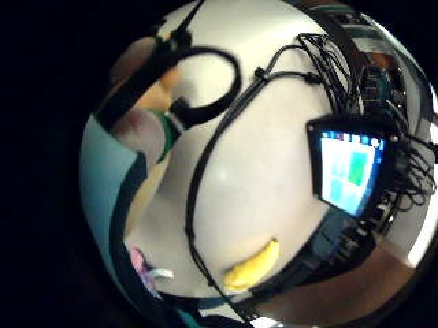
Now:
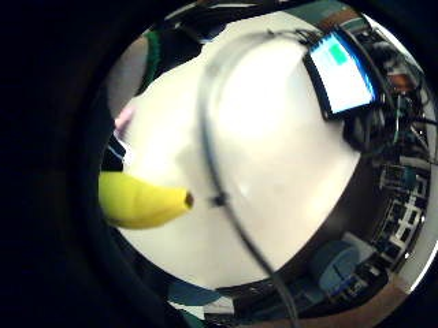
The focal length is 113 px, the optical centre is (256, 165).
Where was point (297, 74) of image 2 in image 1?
[295, 153]
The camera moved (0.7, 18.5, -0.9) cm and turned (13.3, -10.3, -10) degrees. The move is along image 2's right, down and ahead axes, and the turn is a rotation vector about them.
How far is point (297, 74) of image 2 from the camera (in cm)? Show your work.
Same point in image 1: (295, 153)
Lens distortion: too large to triangulate
Estimated depth: about 14.2 cm
